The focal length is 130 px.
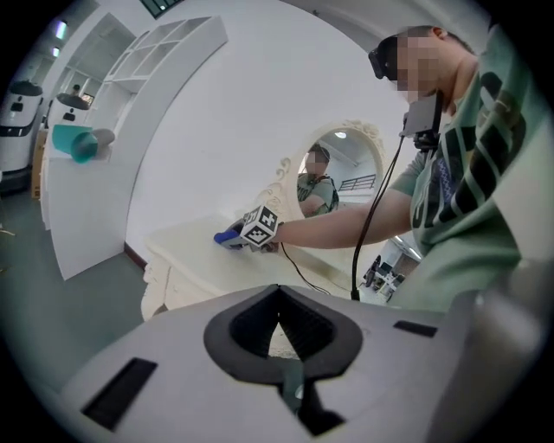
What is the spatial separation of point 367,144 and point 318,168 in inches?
13.25

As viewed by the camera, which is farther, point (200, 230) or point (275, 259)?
point (275, 259)

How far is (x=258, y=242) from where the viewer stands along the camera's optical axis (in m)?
0.331

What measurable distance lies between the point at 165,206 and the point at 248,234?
0.719 meters

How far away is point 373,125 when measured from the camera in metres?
0.533

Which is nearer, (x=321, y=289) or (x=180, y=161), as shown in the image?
(x=321, y=289)

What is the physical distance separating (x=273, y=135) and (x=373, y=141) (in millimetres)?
545

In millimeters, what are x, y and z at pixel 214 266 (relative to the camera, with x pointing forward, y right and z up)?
(306, -158, -118)

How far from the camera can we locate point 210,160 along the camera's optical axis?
615 millimetres

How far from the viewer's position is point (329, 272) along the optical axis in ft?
1.990

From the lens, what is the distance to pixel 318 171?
0.646 meters

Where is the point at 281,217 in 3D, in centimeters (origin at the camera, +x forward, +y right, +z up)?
(65.0, 2.7, 1.7)

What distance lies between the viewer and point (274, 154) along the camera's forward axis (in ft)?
1.959

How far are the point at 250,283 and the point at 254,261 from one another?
0.113m

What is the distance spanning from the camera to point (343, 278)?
23.01 inches

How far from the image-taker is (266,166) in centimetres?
60.8

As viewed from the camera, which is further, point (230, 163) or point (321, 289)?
point (230, 163)
